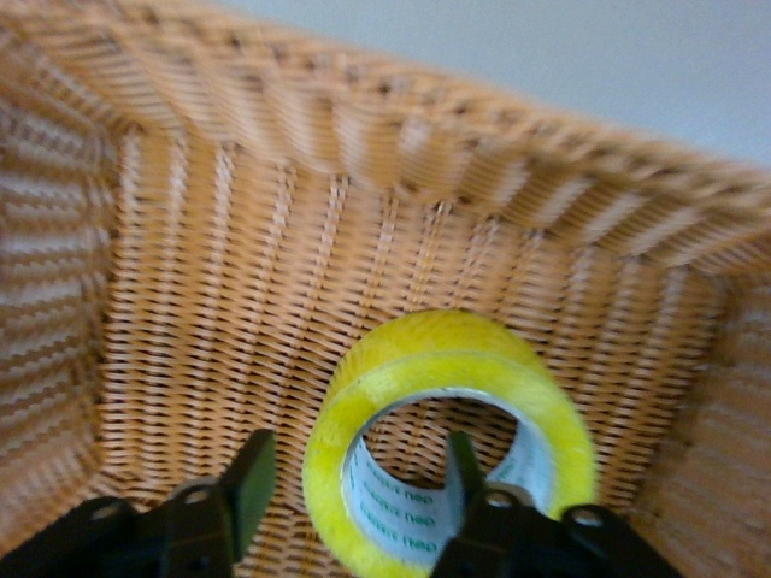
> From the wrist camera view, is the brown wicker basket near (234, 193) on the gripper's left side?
yes
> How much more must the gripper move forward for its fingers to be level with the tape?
approx. 3.3 cm
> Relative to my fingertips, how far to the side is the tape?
right 0.9 cm
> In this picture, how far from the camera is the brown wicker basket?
approx. 20.2 cm
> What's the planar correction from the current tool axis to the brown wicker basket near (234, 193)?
left 5.7 cm and up 10.2 cm
